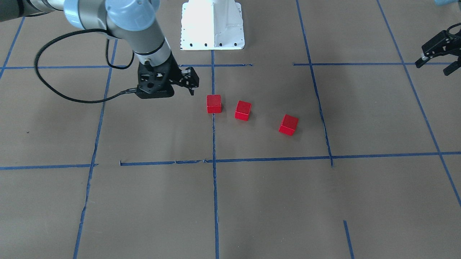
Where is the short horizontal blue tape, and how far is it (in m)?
(69, 165), 0.809 m
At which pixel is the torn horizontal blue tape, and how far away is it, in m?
(147, 163), 0.820 m
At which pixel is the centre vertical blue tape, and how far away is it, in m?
(216, 207), 0.776 m
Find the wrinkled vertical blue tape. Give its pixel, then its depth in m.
(313, 77), 0.997 m
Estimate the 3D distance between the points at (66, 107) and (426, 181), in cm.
127.5
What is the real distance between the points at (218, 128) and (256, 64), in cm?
32.8
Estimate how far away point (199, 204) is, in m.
0.777
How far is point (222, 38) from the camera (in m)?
1.031
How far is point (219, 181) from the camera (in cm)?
81.1
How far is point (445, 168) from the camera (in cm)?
85.6
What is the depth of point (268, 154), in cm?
85.1
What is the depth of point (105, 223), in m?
0.743
